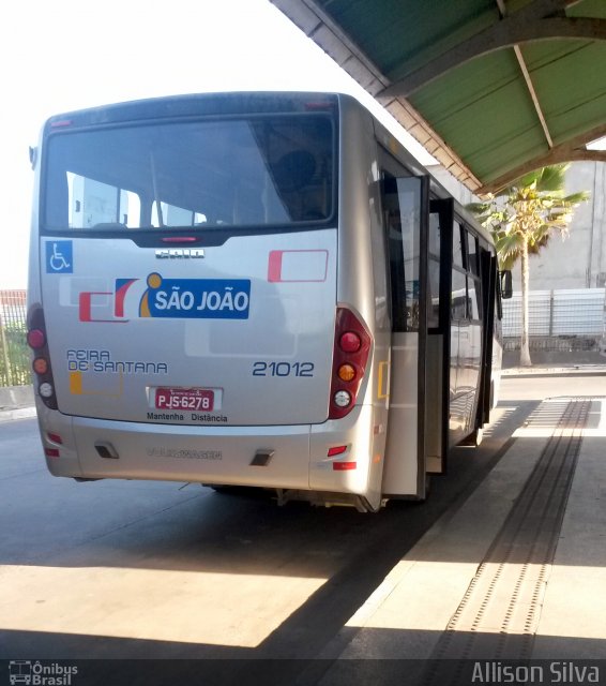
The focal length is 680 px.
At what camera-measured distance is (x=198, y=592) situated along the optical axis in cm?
454

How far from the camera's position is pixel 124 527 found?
19.9 feet

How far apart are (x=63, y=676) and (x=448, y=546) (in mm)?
2891

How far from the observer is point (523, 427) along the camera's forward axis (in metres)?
11.1

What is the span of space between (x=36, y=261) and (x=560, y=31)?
5387 millimetres

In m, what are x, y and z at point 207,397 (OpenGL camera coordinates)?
(-0.64, -0.36, -4.54)

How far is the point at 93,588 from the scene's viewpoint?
4609mm

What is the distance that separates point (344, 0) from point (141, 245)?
2.92 meters

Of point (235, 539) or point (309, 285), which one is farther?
point (235, 539)

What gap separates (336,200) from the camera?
438 cm

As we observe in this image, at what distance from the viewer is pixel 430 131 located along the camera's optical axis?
30.2 ft

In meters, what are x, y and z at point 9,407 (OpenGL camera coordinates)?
(-6.41, -1.41, -14.87)

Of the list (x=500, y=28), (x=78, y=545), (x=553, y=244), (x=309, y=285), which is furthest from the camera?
(x=553, y=244)

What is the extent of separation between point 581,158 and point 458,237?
220 inches

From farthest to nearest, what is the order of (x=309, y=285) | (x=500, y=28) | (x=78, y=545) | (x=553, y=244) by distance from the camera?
1. (x=553, y=244)
2. (x=500, y=28)
3. (x=78, y=545)
4. (x=309, y=285)

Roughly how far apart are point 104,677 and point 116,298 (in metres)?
2.36

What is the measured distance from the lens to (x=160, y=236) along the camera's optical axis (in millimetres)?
4648

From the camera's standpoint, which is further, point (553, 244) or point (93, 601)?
point (553, 244)

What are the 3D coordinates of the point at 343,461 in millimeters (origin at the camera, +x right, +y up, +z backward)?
(260, -766, -4410)

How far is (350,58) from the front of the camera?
268 inches

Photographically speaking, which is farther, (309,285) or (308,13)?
(308,13)

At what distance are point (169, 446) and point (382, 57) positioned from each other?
15.7ft

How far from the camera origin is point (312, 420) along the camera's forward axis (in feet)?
14.4
